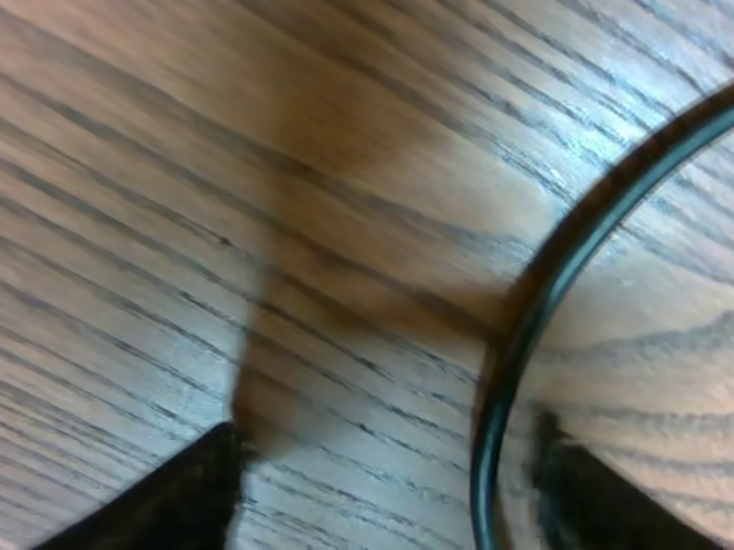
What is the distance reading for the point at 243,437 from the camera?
0.319 ft

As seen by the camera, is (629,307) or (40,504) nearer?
(629,307)

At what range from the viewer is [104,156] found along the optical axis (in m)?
0.082

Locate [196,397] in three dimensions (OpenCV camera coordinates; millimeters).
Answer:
(-32, 23, 96)

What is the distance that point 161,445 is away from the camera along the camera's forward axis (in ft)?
0.331

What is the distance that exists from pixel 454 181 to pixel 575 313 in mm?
31

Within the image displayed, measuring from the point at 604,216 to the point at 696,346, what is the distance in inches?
1.19

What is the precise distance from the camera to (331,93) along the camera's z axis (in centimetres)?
7.5

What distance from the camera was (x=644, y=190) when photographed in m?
0.074

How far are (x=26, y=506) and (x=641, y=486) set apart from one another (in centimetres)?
12.8

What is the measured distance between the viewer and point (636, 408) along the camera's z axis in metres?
0.088

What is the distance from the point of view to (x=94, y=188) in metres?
0.085

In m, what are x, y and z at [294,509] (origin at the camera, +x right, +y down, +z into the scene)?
(-0.015, 0.049, 0.104)

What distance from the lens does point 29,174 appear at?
8.5cm

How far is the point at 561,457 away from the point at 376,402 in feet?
0.110
